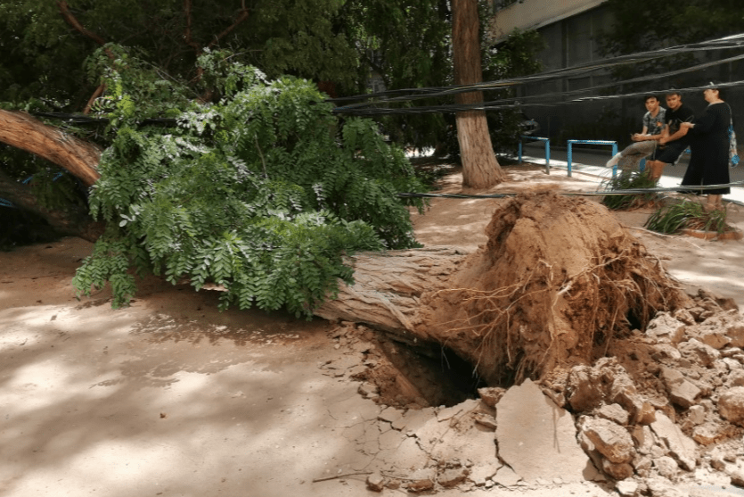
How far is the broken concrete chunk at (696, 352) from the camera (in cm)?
413.7
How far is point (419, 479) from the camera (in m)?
3.471
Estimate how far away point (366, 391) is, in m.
4.535
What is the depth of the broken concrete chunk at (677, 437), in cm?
354.3
